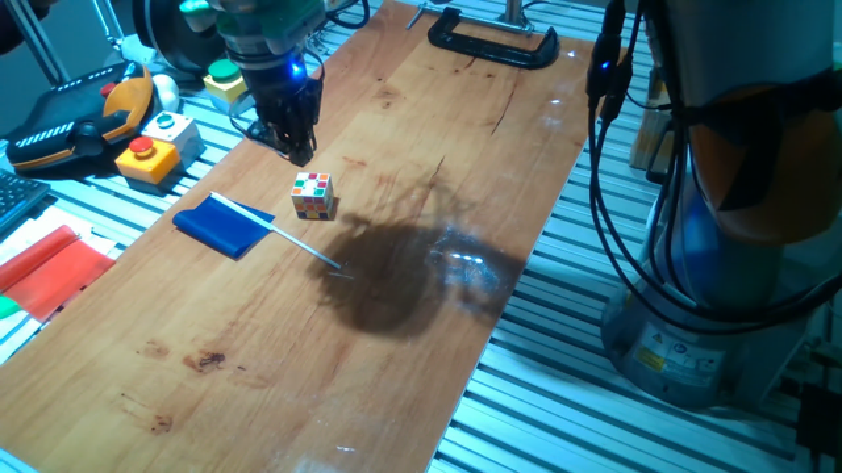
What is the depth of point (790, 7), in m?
0.44
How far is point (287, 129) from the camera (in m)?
0.77
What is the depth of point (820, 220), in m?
0.48
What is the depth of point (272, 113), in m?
0.74
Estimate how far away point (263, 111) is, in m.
0.74
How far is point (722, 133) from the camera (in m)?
0.49
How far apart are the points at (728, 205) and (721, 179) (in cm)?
2.4
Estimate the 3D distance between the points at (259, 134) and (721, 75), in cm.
50.6
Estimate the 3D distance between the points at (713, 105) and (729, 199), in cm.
7.9
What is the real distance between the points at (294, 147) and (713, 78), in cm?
51.1
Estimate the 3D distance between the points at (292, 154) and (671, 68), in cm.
48.7
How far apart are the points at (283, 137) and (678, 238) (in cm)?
50.4
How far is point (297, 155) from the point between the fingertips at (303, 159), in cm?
2.4
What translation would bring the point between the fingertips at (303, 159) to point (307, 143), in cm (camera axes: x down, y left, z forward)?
-1.9, -1.0, -2.2
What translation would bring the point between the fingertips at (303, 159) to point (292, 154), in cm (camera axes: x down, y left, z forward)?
-0.3, 0.8, -3.3
